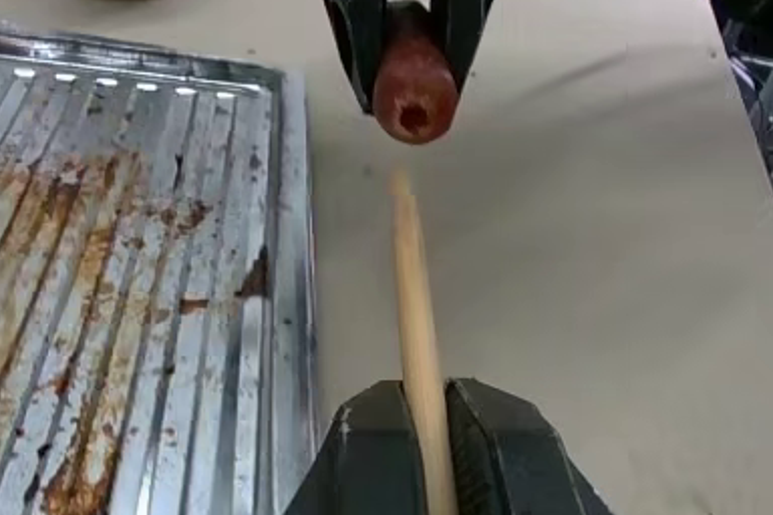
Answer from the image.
Q1. The sausage: how wide (inches)?
A1. 0.6

Q2. Along the viewing direction, how far away is the sausage (inches)?
A2. 6.0

Q3. Could you estimate how far the wooden skewer is from the camera (inches)?
A3. 5.1

Q4. The wooden skewer from the sausage, distance (inches)?
A4. 2.0

